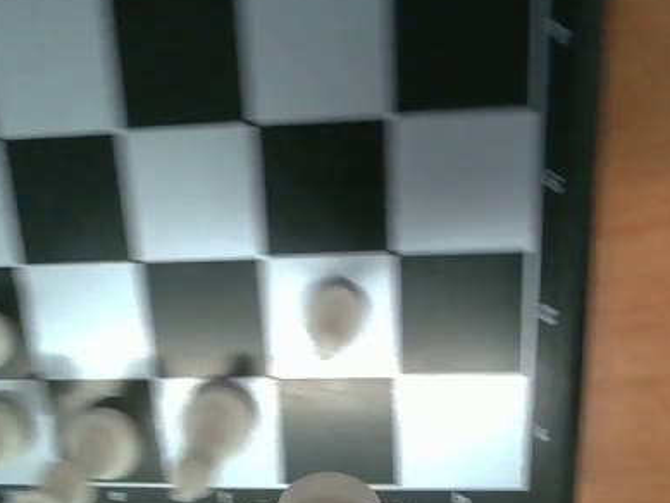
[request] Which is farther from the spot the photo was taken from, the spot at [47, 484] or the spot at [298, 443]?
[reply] The spot at [298, 443]
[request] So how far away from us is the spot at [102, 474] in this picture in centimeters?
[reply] 16.6 cm
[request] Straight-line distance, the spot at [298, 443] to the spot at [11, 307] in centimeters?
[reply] 8.3 cm
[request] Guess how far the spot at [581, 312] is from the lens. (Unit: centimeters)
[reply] 16.2 cm
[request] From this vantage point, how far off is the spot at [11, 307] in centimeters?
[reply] 17.3 cm
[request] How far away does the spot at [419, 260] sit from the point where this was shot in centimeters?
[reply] 16.1 cm
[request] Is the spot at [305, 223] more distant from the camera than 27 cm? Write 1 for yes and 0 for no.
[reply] 0
